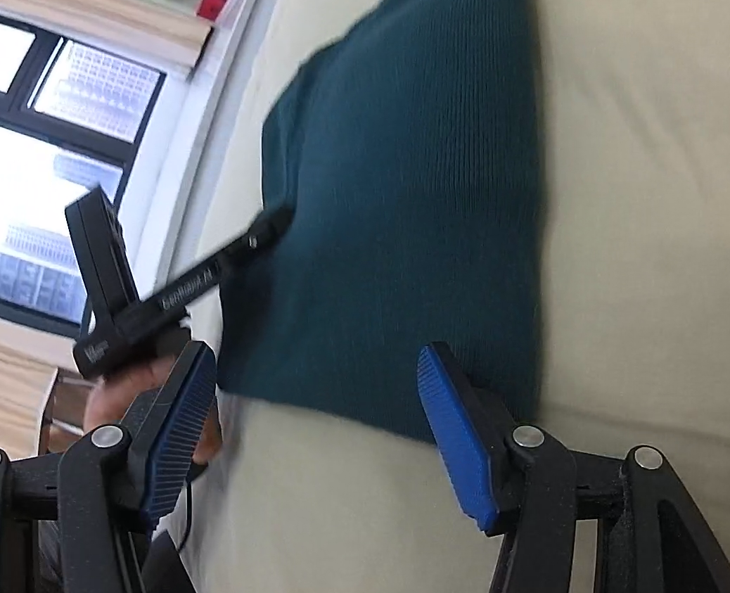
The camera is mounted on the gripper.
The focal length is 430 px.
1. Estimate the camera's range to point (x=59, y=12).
about 171.4 centimeters
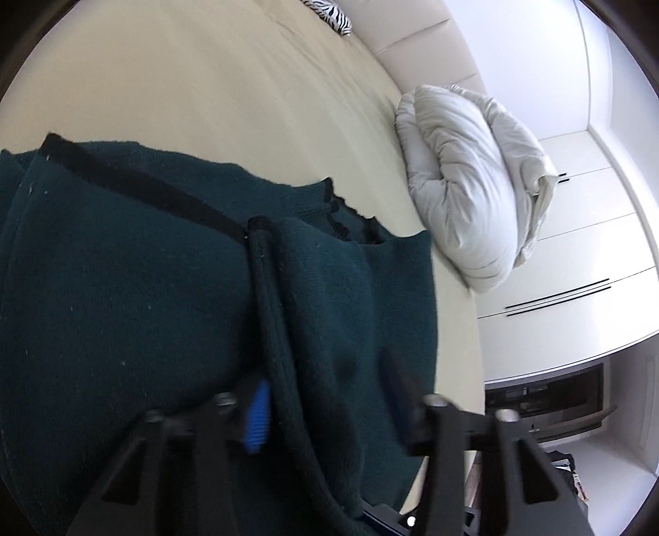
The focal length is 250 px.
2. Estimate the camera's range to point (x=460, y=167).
about 45.8 centimeters
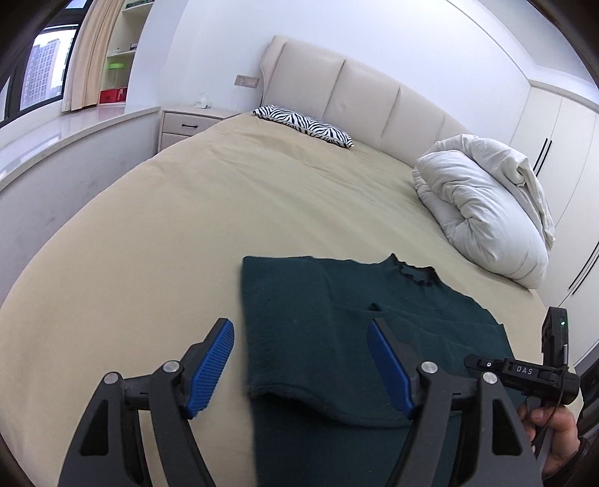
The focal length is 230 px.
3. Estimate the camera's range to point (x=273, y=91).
about 126.6 centimeters
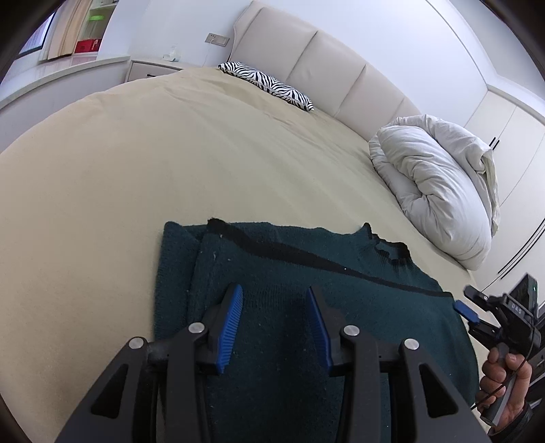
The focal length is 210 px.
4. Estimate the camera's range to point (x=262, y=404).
about 7.8 centimeters
